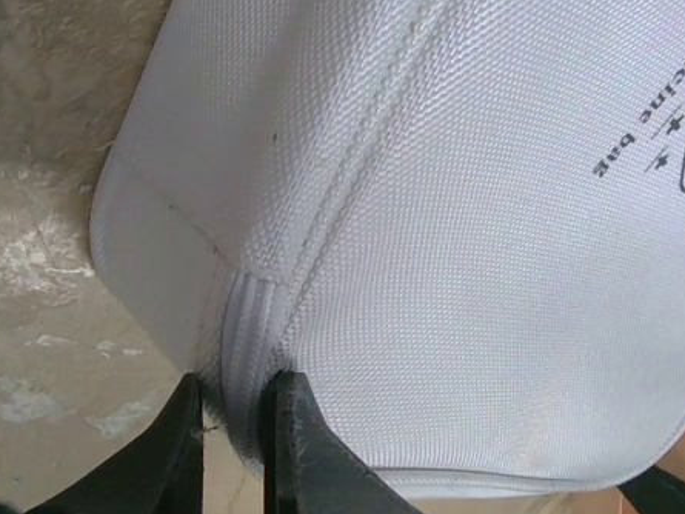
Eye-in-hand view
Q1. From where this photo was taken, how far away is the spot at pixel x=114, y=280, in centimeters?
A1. It's about 18.3 cm away.

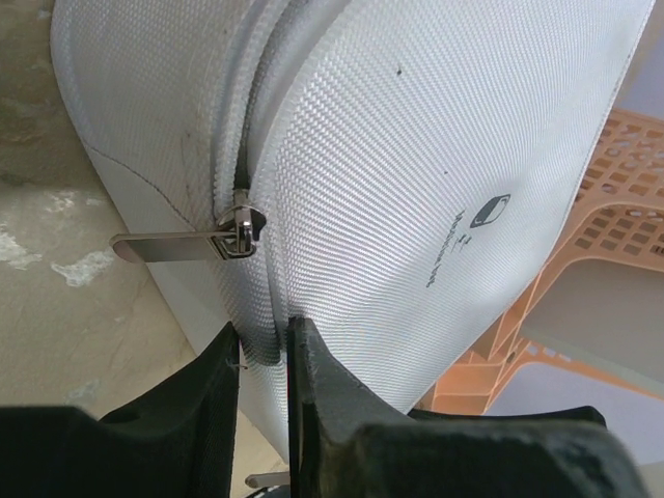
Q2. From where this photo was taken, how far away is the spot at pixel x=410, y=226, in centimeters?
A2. It's about 16.2 cm away.

